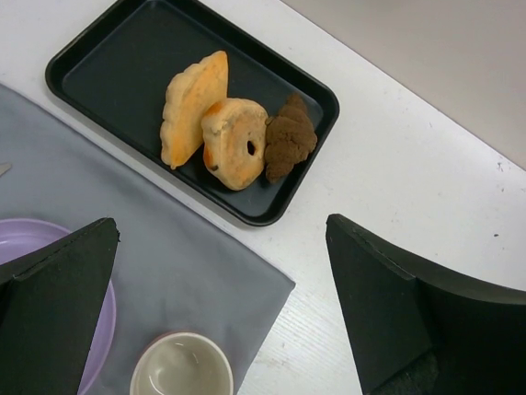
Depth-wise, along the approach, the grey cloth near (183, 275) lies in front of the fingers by 0.096 m.
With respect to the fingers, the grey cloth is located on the left.
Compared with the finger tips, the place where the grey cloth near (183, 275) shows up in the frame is lower.
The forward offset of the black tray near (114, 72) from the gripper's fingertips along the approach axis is 0.333 m.
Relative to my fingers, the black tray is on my left.
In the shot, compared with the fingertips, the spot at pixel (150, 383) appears lower.
